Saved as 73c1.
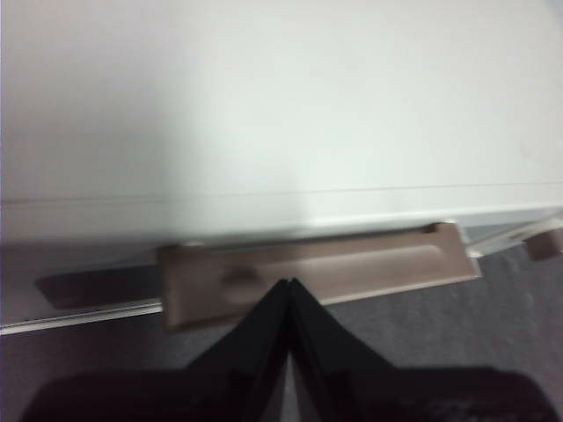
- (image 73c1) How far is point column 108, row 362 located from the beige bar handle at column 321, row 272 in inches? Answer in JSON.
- {"answer_in": 8.2}
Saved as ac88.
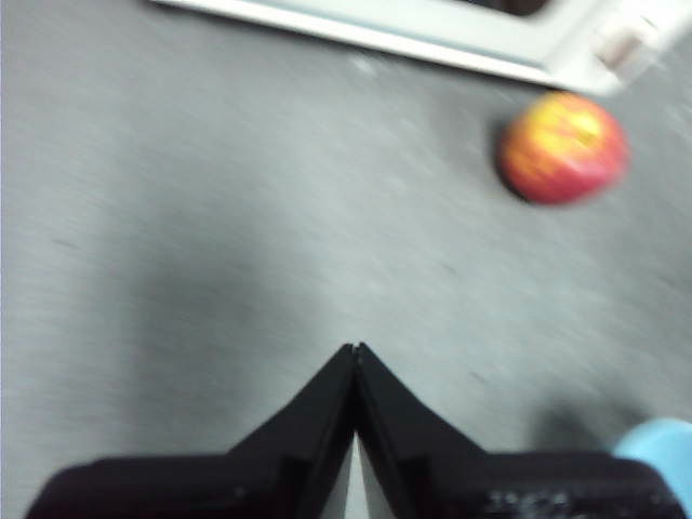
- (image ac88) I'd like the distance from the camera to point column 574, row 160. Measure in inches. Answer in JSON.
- {"answer_in": 12.6}
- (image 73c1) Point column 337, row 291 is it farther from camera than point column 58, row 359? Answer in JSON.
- {"answer": false}
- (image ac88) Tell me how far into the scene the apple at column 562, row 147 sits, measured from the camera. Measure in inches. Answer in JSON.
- {"answer_in": 12.7}
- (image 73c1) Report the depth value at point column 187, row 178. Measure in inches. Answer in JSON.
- {"answer_in": 5.1}
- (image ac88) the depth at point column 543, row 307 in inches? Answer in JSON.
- {"answer_in": 13.0}
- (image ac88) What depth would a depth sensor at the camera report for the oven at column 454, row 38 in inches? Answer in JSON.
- {"answer_in": 13.8}
